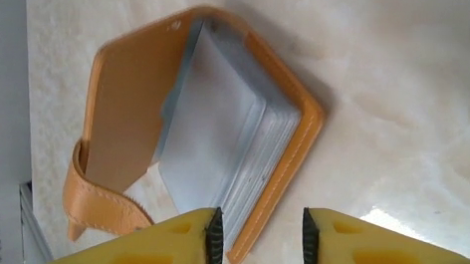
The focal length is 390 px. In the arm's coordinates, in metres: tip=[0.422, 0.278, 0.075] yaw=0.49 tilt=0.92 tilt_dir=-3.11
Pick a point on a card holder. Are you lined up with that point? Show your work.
Card holder: at (135, 87)
Going straight down, the gripper lands at: (398, 172)
Error right in the image ~ -0.091 m
Error up in the image ~ 0.026 m
Image right, in the arm's axes = (cos(yaw), sin(yaw)) = (cos(0.49), sin(0.49)) = (0.882, 0.471)
Image up, in the arm's axes = (-sin(yaw), cos(yaw)) = (-0.471, 0.882)
Move = error right * image right + error up * image up = -0.091 * (0.882, 0.471) + 0.026 * (-0.471, 0.882) = (-0.093, -0.020) m
New position = tip + move = (0.422, 0.278) + (-0.093, -0.020) = (0.329, 0.258) m
Length of the move = sqrt((-0.093)**2 + (-0.020)**2) = 0.095 m
Lined up (within 0.02 m)? 0.095 >= 0.02, so no
